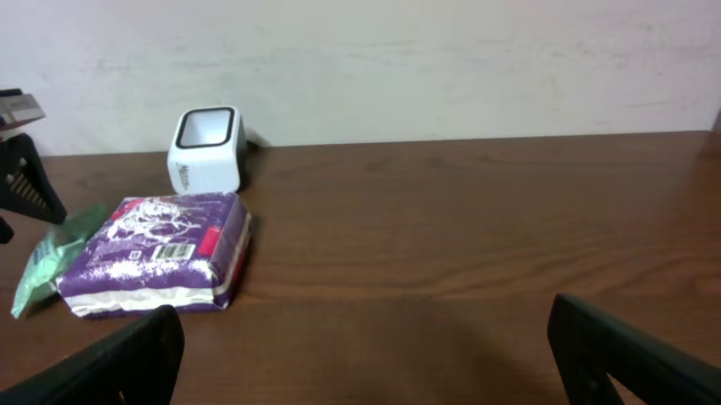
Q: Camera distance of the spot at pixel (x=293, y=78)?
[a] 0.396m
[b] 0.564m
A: [b] 0.564m
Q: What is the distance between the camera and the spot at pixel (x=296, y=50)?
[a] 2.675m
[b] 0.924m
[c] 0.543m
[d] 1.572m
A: [c] 0.543m
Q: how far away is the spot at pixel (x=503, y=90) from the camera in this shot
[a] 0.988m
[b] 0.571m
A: [b] 0.571m
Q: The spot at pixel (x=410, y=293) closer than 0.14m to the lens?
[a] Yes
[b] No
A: [b] No
